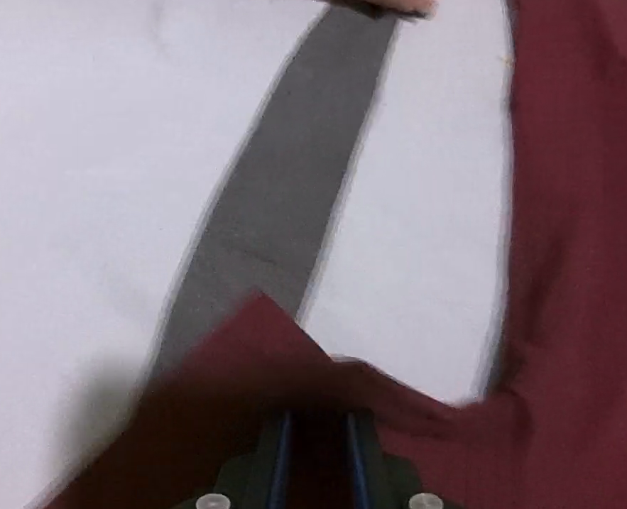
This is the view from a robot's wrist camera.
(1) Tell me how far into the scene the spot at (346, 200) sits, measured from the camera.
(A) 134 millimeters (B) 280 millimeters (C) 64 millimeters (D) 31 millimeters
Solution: A
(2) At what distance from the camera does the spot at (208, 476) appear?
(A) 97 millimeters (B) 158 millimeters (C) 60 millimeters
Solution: A
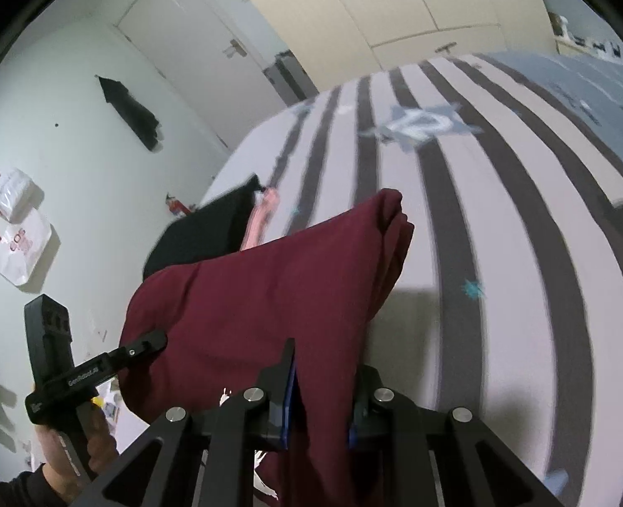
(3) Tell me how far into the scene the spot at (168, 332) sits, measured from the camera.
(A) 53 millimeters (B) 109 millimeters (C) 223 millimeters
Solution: C
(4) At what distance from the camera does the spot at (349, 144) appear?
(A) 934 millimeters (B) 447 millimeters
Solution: B
